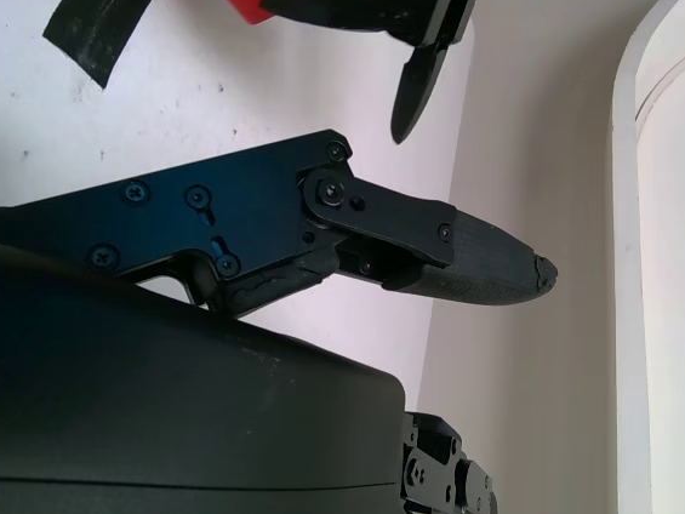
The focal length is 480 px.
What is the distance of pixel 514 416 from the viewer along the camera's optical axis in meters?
0.653

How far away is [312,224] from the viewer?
0.088 m

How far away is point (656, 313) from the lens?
0.714m

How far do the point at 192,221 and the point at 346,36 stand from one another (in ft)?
1.279

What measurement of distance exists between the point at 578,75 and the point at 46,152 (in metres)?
0.903

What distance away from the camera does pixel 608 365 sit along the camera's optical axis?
24.75 inches

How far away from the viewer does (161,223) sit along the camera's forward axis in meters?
0.077

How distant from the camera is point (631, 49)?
782mm

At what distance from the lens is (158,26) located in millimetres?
240

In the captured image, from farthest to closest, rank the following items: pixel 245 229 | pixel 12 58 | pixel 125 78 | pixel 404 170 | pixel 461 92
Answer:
pixel 461 92, pixel 404 170, pixel 125 78, pixel 12 58, pixel 245 229

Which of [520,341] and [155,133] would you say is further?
[520,341]

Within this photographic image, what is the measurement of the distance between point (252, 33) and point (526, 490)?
628 millimetres

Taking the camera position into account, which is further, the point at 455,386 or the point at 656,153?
the point at 656,153

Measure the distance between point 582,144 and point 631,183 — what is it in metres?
0.134

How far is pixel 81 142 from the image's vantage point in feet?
0.679

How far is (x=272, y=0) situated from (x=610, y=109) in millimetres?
736

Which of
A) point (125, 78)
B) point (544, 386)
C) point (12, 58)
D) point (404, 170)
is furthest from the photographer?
point (544, 386)

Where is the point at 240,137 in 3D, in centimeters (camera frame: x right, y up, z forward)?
(-6.3, 7.4, 30.0)

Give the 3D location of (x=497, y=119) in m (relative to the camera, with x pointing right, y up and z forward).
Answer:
(0.272, 0.241, 0.823)

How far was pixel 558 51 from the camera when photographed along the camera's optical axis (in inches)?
34.21

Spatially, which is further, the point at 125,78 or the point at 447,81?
the point at 447,81

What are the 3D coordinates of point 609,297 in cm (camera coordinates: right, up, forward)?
(38.4, -5.9, 66.5)

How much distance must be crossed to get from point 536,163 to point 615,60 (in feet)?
0.898
